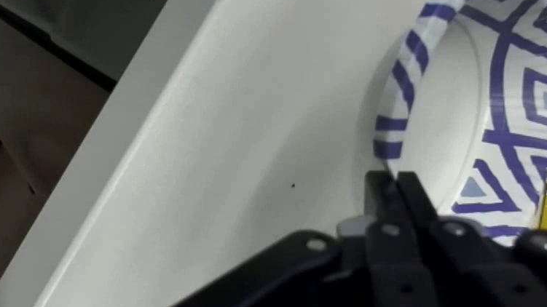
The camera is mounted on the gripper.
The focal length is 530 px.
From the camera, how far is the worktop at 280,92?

23.1 cm

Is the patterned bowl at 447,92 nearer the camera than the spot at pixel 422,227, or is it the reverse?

the spot at pixel 422,227

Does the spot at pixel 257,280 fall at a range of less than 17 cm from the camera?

yes

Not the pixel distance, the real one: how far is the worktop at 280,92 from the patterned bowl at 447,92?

9.4 cm

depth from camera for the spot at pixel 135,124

20.6 cm

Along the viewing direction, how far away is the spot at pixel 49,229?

21.5 cm

